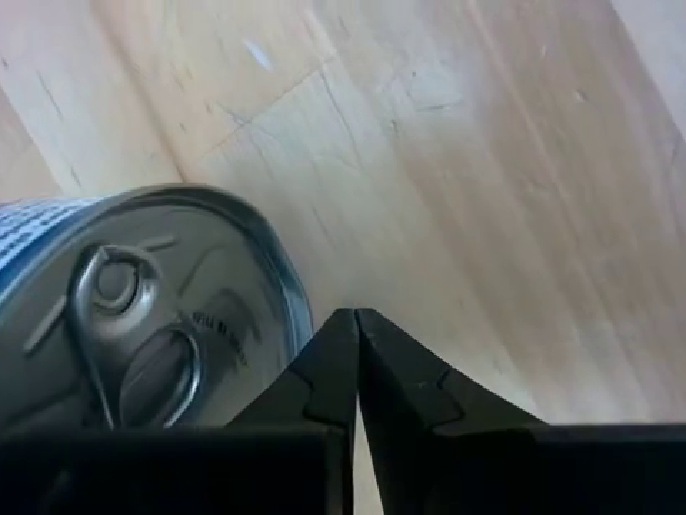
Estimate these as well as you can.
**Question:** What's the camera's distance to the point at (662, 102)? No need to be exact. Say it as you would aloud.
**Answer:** Three inches.

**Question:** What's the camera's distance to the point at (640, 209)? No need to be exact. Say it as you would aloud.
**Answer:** Three inches.

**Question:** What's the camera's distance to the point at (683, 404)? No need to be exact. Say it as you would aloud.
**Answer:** Three inches.

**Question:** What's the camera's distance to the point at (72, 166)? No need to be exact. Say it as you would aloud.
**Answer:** Five inches.

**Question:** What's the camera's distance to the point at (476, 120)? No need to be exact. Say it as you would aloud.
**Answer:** Three inches.

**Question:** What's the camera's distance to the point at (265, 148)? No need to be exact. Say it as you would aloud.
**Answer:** Four inches.

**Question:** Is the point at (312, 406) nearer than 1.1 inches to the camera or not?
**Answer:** Nope.

